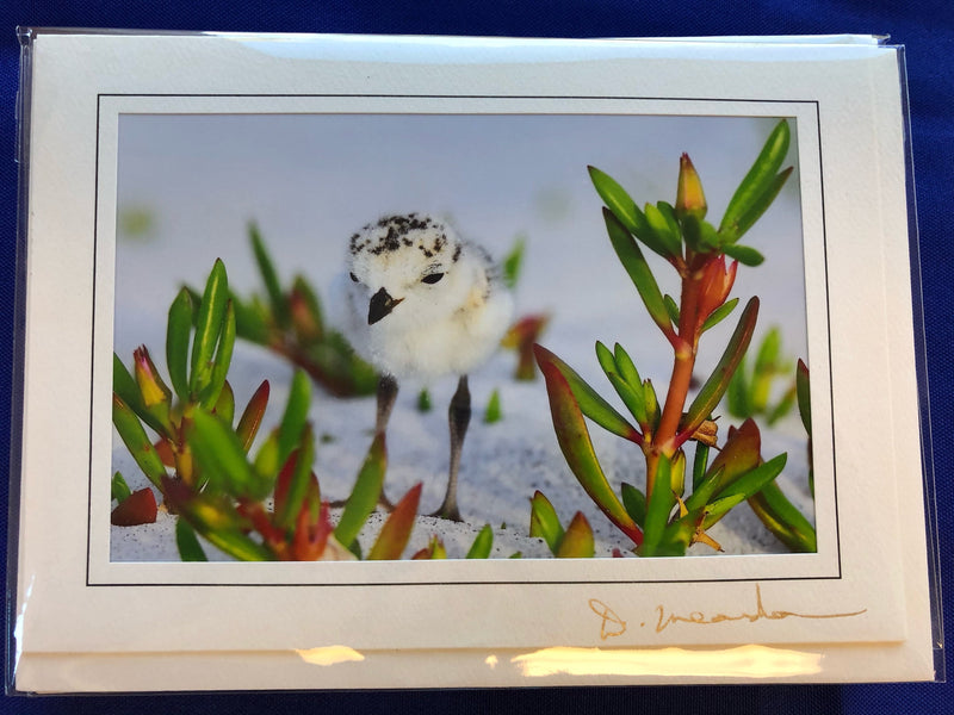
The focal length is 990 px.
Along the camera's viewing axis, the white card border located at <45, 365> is 19.8 centimetres out.
